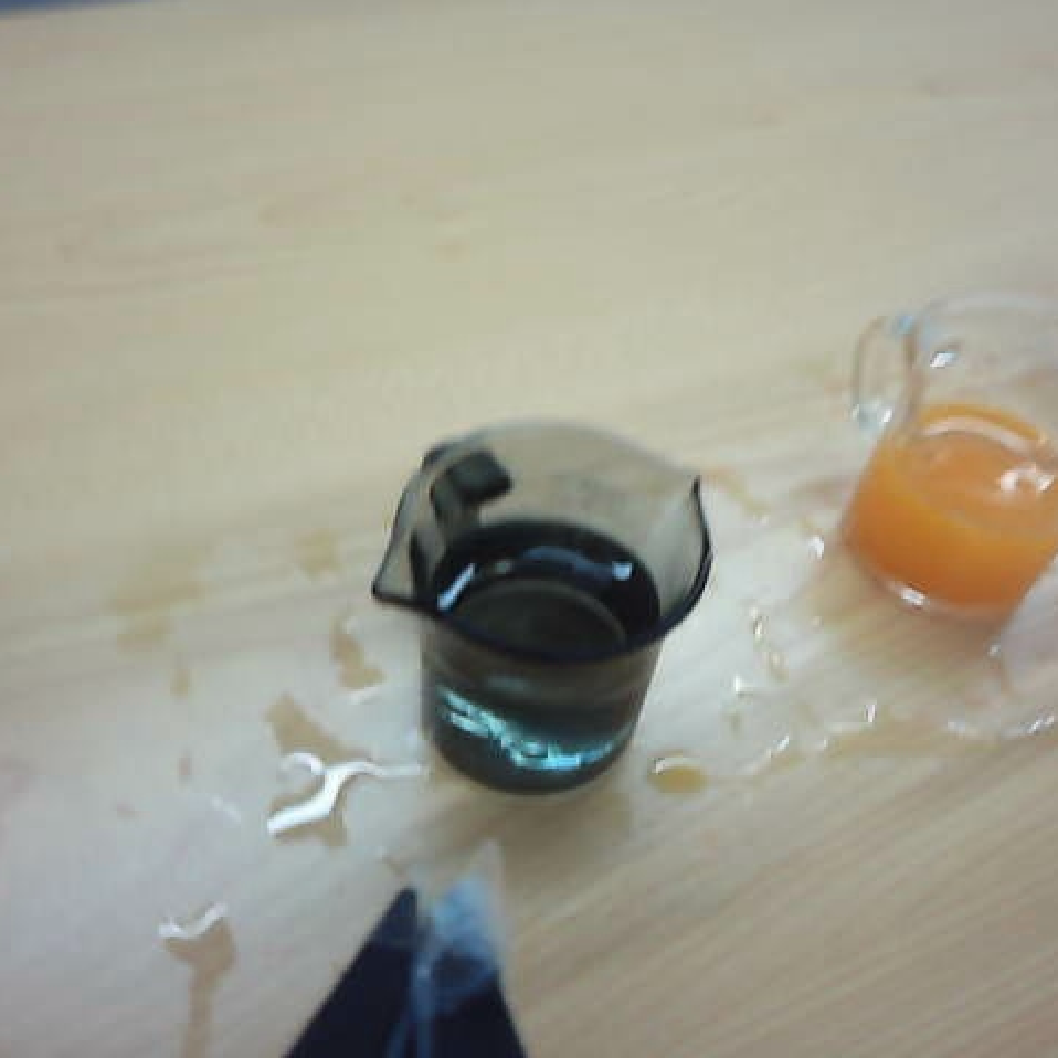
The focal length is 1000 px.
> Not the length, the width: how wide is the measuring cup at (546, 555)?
Somewhere near 6 cm.
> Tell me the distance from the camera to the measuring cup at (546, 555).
I'd estimate 22 cm.
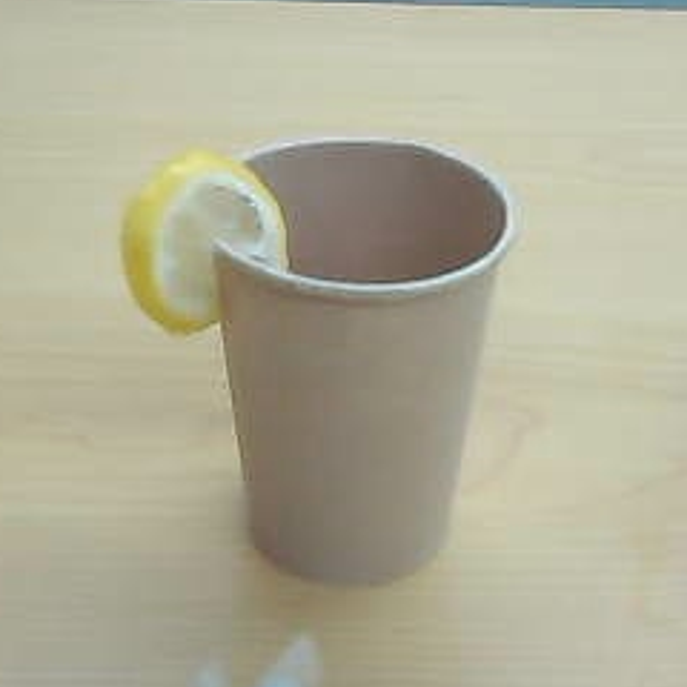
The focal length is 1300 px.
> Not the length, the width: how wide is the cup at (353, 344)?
Somewhere near 6 cm.
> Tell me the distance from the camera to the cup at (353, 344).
I'd estimate 28 cm.
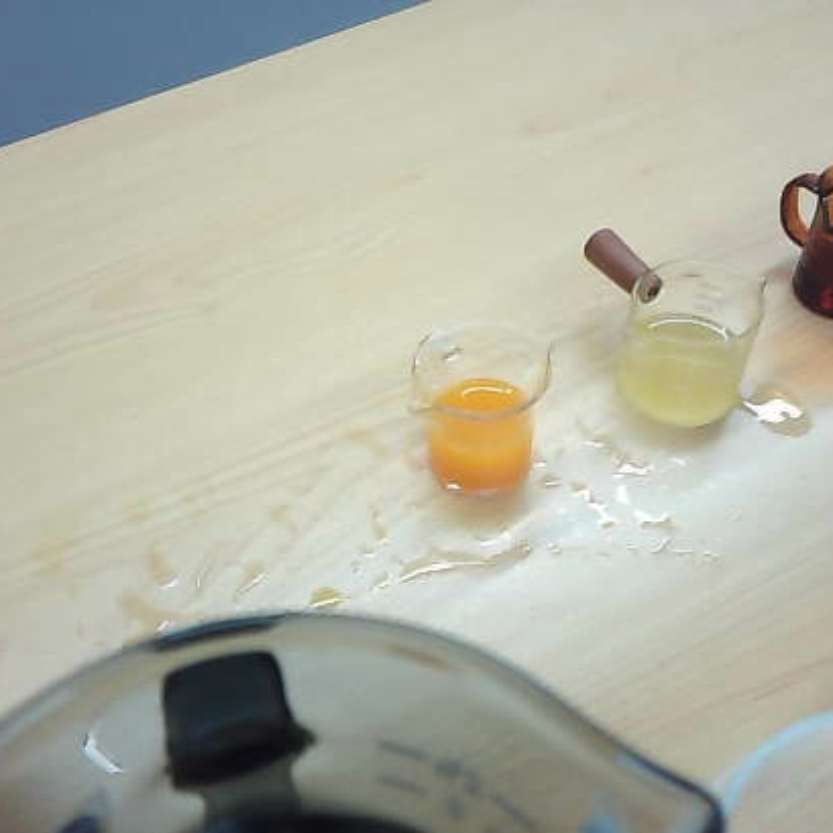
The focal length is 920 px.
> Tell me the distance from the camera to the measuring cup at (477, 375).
I'd estimate 44 cm.
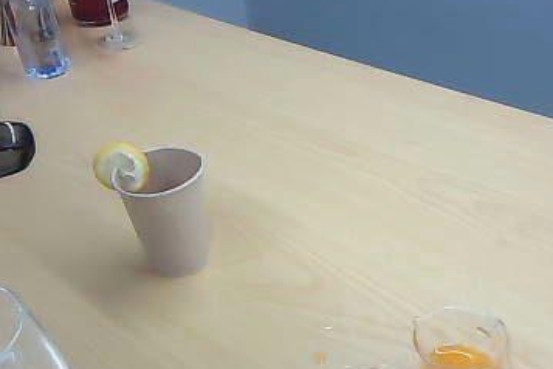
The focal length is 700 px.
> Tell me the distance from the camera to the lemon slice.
I'd estimate 58 cm.
